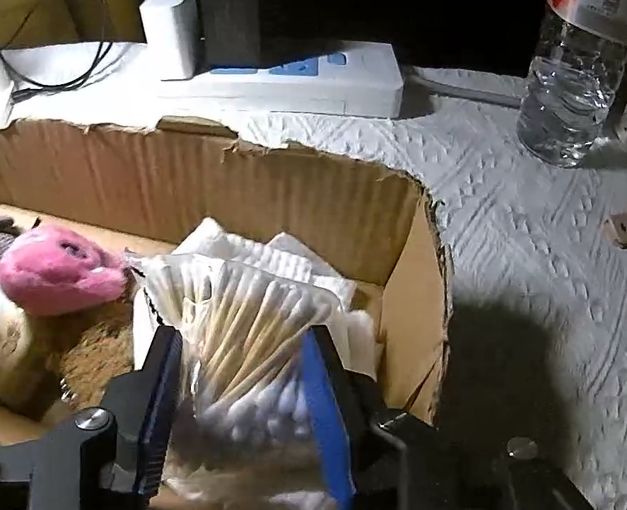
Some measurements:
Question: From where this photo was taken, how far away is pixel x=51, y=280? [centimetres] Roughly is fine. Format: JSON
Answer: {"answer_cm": 14}

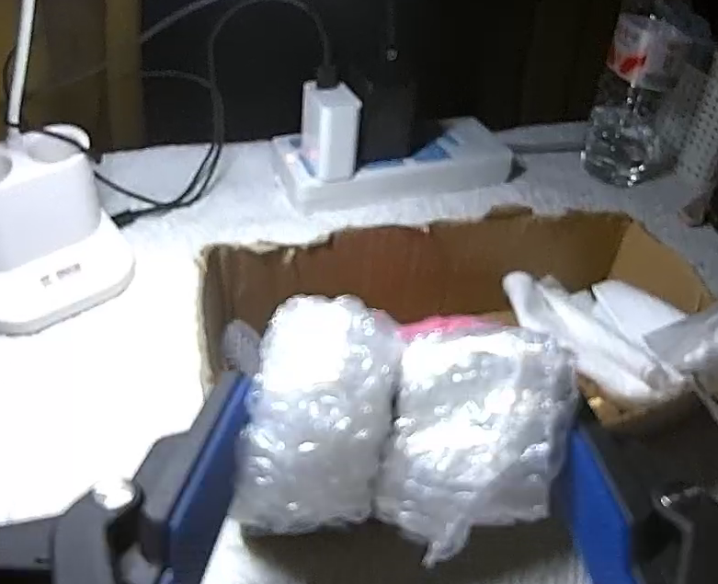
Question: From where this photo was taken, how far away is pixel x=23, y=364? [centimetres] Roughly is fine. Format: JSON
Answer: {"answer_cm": 27}

